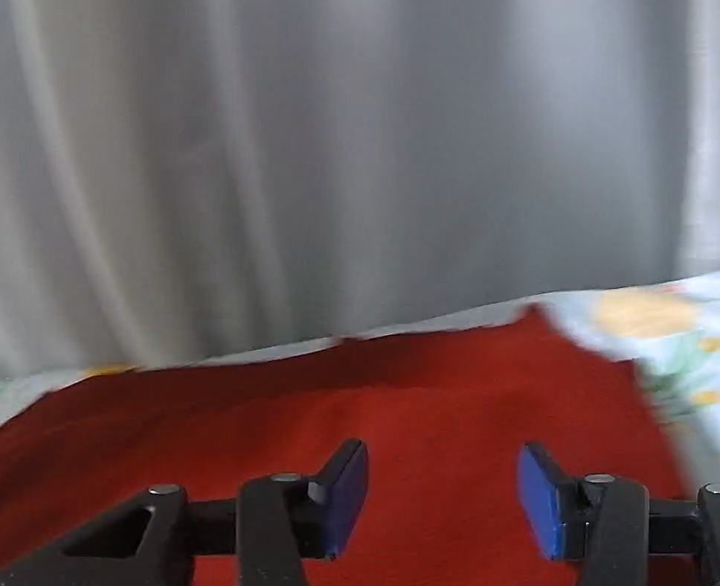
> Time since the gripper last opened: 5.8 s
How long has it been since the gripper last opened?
It has been 5.8 seconds since the gripper last opened.
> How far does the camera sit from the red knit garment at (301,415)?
Close to 0.303 m.
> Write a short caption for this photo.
Gripper over red cloth by a curtain
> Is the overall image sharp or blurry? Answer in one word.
Blurry
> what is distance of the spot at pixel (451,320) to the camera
0.385 m or so.
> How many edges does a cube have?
12 edges
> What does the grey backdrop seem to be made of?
It seems to be made of fabric, hanging in soft folds like a curtain.
